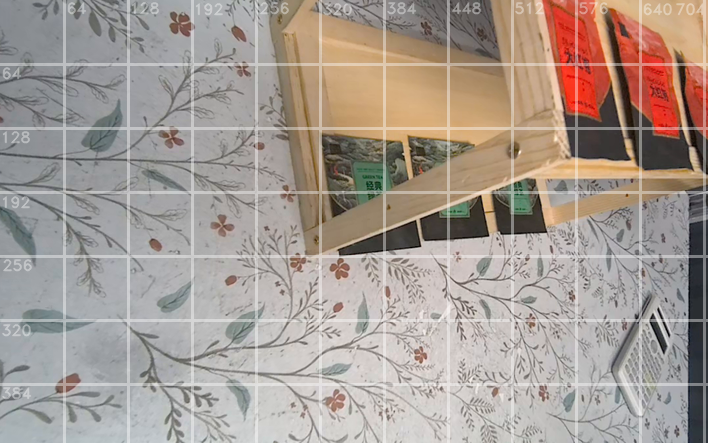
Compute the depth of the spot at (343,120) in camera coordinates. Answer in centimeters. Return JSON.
{"value_cm": 37.2}
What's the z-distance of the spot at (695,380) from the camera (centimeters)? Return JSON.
{"value_cm": 66.6}
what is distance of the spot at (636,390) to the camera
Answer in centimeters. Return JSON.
{"value_cm": 52.5}
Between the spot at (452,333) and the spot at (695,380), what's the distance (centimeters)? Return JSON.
{"value_cm": 58.7}
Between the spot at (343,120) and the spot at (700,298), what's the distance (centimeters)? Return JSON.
{"value_cm": 76.4}
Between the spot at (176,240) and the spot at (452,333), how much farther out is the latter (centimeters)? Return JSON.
{"value_cm": 9.5}
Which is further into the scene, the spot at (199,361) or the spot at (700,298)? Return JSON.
{"value": "spot at (700,298)"}
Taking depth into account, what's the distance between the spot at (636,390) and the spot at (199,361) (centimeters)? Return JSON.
{"value_cm": 54.2}
